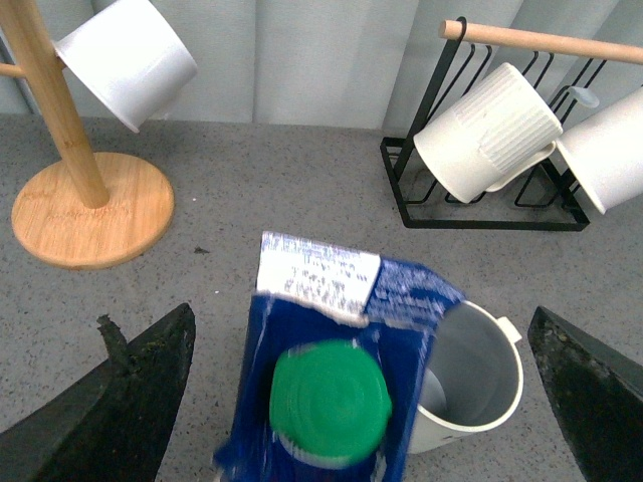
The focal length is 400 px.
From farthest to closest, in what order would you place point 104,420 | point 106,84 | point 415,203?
point 415,203
point 106,84
point 104,420

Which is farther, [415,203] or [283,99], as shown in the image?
[283,99]

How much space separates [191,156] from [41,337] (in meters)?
0.223

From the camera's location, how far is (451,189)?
1.137ft

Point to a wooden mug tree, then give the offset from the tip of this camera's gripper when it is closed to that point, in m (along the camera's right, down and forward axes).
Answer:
[74, 190], offset (-0.232, -0.070, 0.256)

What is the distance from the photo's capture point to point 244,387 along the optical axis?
0.105 metres

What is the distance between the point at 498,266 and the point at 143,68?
36.0cm

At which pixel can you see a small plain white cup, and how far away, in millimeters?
[125, 55], 255 millimeters

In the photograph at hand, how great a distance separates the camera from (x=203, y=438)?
0.877ft

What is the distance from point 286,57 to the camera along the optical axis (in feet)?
1.398

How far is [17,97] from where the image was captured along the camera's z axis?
40.9 centimetres

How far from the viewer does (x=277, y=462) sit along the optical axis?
0.343ft

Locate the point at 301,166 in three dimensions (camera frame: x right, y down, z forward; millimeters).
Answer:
(-21, -91, 448)

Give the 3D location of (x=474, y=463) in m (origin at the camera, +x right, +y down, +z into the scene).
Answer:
(0.111, 0.156, 0.288)

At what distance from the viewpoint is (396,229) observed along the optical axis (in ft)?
1.362

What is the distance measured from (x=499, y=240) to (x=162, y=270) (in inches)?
13.45

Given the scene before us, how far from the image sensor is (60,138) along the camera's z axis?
28.7 centimetres

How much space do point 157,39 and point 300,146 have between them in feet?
0.735

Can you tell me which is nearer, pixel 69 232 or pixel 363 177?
pixel 69 232
